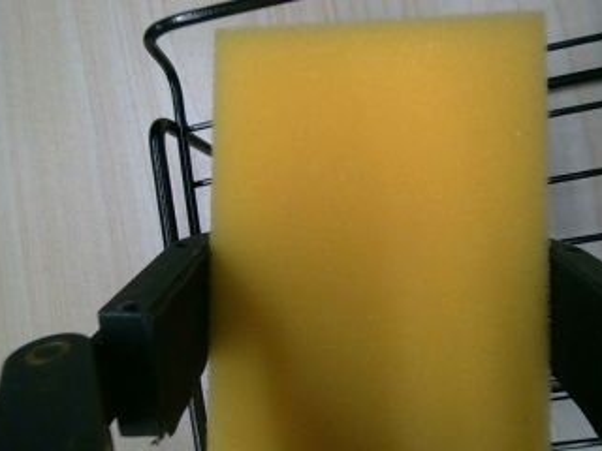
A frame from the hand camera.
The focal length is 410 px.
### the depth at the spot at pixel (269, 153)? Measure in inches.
Maybe 3.1 inches.

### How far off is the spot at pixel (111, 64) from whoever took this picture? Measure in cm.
It's about 17.0 centimeters away.

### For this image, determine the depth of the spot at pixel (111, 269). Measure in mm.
Close to 167 millimeters.

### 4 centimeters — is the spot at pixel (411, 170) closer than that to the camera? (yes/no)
No.

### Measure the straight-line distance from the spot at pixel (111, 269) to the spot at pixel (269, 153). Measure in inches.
I'd say 4.6 inches.

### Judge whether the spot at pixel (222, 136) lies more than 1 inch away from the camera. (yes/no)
Yes.

